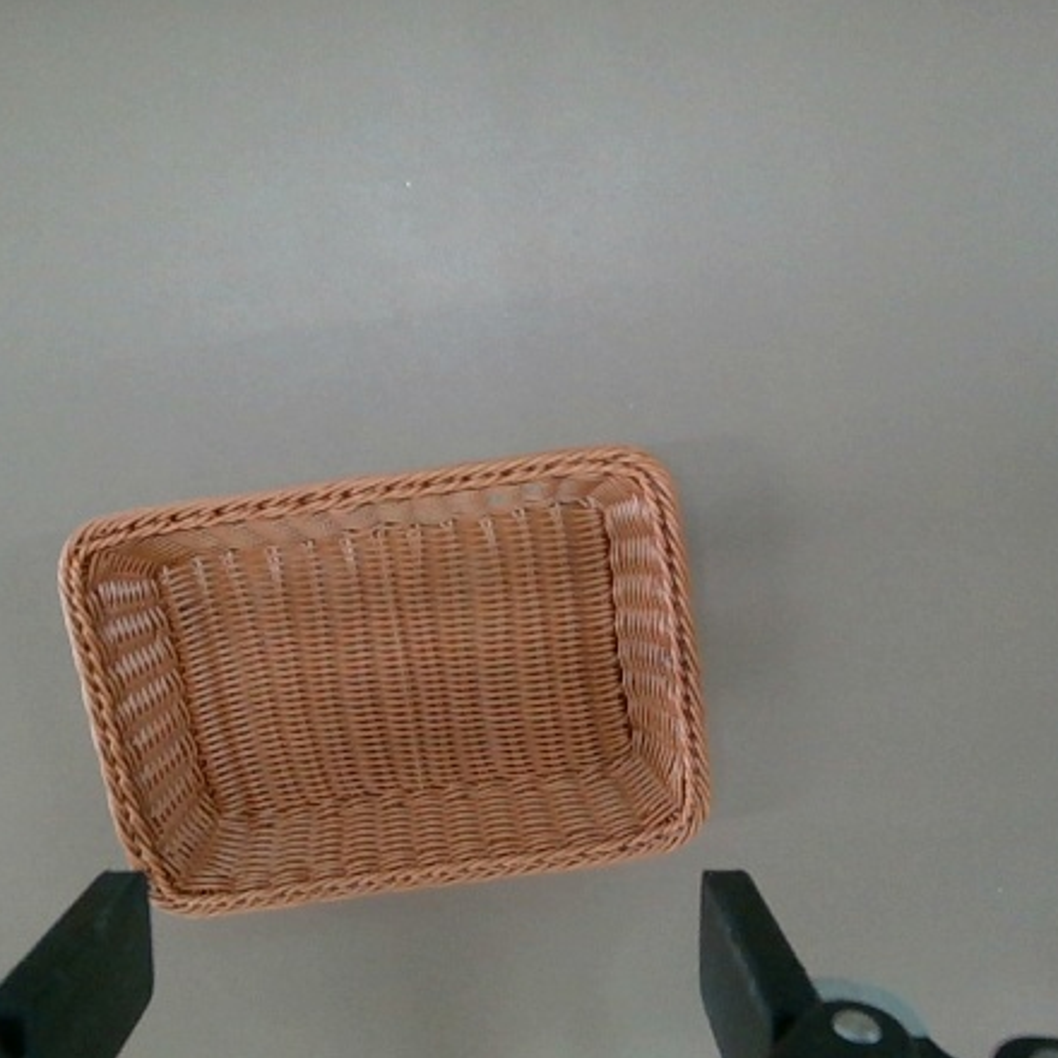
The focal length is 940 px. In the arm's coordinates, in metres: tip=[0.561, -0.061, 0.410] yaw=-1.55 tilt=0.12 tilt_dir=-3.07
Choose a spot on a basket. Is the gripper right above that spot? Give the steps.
Basket: at (412, 679)
Spot straight below the gripper: (463, 508)
Gap right in the picture: about -0.035 m
Gap up in the picture: about -0.109 m
Picture right, in the arm's axes = (cos(yaw), sin(yaw)) = (cos(-1.55), sin(-1.55)) = (0.021, -1.000)
Picture up, in the arm's axes = (-sin(yaw), cos(yaw)) = (1.000, 0.021)
Move = gap right * picture right + gap up * picture up = -0.035 * (0.021, -1.000) + (-0.109) * (1.000, 0.021) = (-0.110, 0.033) m
Target = tip + move = (0.561, -0.061) + (-0.110, 0.033) = (0.451, -0.028) m
Distance to move = sqrt((-0.110)^2 + 0.033^2) = 0.115 m
Lined up (within 0.02 m)? 0.115 >= 0.02, so no
